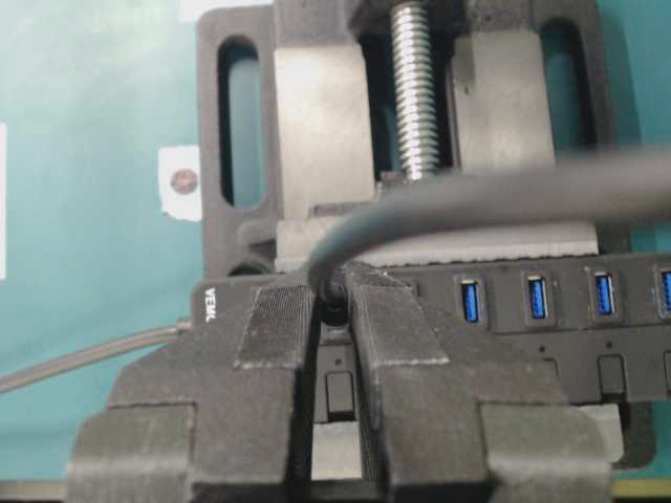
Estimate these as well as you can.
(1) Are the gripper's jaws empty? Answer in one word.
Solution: No
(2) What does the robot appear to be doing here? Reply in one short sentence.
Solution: It seems to be plugging a cable into, or unplugging one from, a USB hub.
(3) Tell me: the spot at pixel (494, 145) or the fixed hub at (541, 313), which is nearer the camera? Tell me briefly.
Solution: The fixed hub at (541, 313), by the look of it.
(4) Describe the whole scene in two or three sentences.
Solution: A dark gripper holds the end of a grey cable over a black USB hub with a row of blue ports. The hub sits against a metal vise with a large threaded screw, on a teal surface. Another cable runs out from the left end of the hub.
